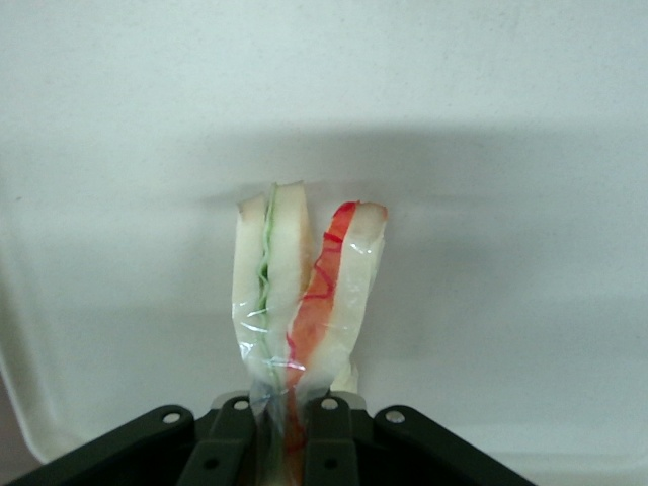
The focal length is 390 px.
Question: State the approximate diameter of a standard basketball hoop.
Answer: About 18 inches (46 cm)

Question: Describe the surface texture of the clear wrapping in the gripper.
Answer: Shiny and wrinkled

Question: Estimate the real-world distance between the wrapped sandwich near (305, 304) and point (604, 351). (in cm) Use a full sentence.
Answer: Point (604, 351) lies at a distance from the wrapped sandwich near (305, 304) of about 16.8 cm.

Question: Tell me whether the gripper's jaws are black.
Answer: Yes, they are black.

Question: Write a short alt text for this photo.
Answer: A black gripper holds a sandwich in clear plastic wrap above a pale, white surface.

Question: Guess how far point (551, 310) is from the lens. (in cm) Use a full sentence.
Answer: Point (551, 310) lies at roughly 19.3 cm from the camera.

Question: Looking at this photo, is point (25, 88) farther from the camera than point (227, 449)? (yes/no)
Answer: yes

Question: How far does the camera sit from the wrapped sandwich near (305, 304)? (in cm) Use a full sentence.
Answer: The estimated depth of the wrapped sandwich near (305, 304) from the camera is 13.7 cm.

